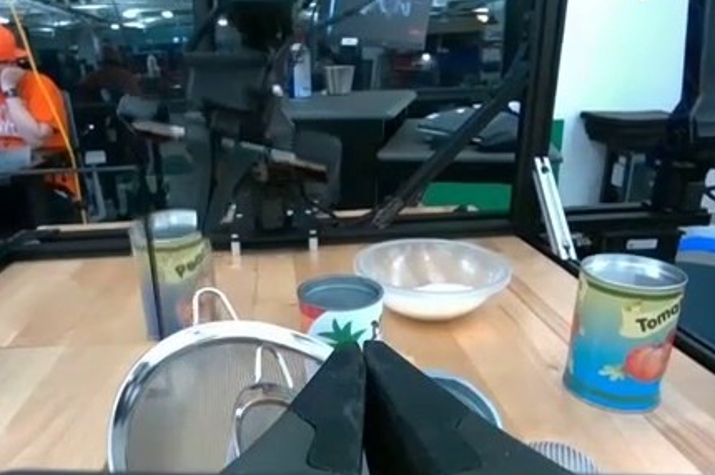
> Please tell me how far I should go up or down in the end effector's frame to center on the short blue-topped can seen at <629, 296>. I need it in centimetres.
Shift 8.7 centimetres down.
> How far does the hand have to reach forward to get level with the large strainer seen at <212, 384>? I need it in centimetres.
16.4 centimetres ahead.
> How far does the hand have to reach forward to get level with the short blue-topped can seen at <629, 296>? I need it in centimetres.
23.9 centimetres ahead.
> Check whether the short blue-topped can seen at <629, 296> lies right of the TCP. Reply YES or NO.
YES
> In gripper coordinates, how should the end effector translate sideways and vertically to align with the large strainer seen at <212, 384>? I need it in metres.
Move the gripper 0.064 metres left and 0.108 metres down.
